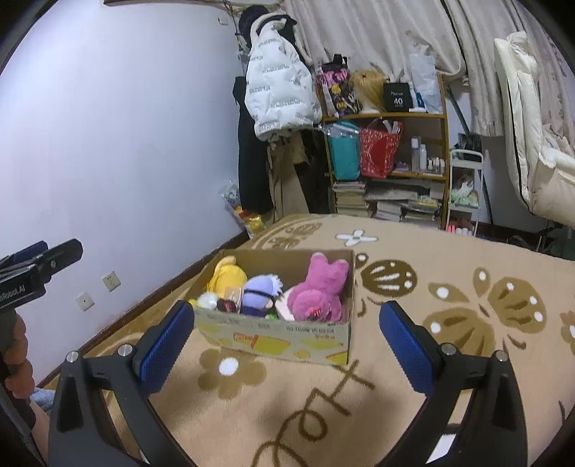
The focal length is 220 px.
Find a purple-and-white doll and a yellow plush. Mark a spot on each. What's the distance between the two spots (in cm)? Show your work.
Purple-and-white doll: pixel (260, 291), depth ≈ 33.3 cm
Yellow plush: pixel (226, 274), depth ≈ 36.1 cm
Gap in the image plane ≈ 6.5 cm
Depth gap = 36.1 − 33.3 = 2.8 cm
Total distance = √(gap in the image plane² + depth gap²) = √(6.5² + 2.8²) = 7.1 cm
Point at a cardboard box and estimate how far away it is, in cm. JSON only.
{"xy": [272, 338], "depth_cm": 27.1}
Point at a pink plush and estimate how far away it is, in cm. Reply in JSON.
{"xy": [319, 293], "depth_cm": 29.2}
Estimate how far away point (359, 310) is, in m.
0.364
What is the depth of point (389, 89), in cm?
85.7
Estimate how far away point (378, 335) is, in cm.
30.9
